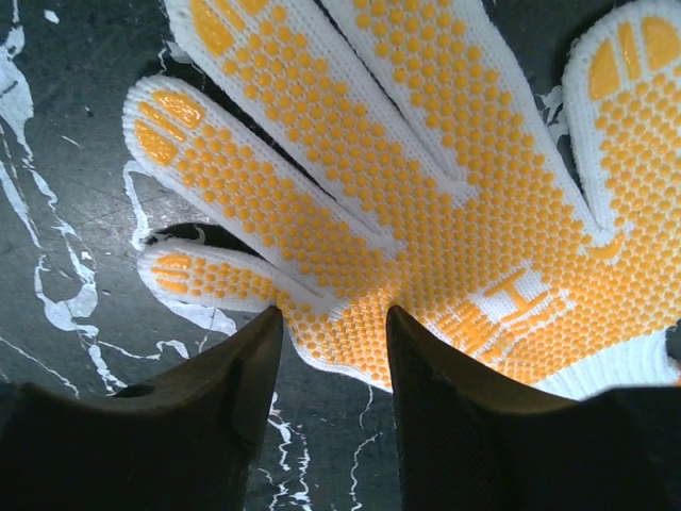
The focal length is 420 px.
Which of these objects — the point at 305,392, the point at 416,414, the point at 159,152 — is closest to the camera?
the point at 416,414

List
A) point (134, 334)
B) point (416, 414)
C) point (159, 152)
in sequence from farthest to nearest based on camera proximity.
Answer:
point (134, 334) → point (159, 152) → point (416, 414)

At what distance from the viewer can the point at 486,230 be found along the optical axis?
126 millimetres

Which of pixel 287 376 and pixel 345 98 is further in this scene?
pixel 287 376

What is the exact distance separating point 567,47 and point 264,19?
7.6cm

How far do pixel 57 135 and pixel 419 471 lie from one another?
0.122 metres

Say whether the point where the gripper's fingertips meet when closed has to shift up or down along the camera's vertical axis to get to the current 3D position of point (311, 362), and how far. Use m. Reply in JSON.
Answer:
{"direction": "down", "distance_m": 0.018}

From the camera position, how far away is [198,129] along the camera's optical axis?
0.108 meters

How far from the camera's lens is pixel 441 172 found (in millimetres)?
118

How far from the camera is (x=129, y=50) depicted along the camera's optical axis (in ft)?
0.327

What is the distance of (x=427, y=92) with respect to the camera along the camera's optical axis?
4.15 inches

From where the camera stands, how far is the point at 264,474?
215 mm

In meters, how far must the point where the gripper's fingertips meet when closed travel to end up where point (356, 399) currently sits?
0.055

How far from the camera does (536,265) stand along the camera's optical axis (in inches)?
5.28

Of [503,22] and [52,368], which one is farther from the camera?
[52,368]

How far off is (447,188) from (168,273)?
0.296ft

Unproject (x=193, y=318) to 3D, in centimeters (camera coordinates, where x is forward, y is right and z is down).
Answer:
(15.0, -5.3, 2.1)

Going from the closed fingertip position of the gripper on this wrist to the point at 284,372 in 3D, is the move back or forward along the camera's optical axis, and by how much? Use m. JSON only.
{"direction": "forward", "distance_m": 0.021}

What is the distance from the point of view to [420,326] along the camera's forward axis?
0.120 metres

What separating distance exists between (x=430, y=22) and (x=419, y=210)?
0.159ft

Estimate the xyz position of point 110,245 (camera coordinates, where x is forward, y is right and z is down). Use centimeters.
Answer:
(13.0, -7.3, -0.5)

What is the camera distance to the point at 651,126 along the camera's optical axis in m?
0.114

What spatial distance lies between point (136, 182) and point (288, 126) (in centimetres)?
4.8

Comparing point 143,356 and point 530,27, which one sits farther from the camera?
point 143,356

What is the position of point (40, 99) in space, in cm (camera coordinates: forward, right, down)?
(10.5, -7.6, -4.1)

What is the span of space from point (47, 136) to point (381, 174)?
0.296 feet

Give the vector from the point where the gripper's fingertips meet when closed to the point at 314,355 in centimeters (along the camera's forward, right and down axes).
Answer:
(0.3, -0.7, 1.5)
